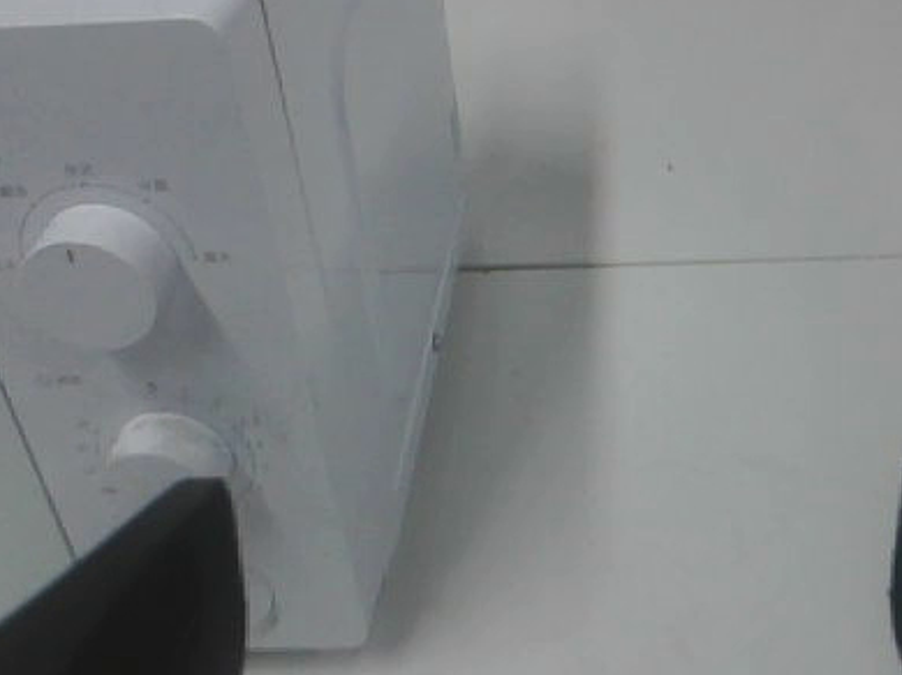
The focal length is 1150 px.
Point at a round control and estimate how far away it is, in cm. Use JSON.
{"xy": [95, 276], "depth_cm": 29.8}
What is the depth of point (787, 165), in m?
0.637
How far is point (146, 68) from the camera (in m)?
0.276
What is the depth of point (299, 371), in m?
0.325
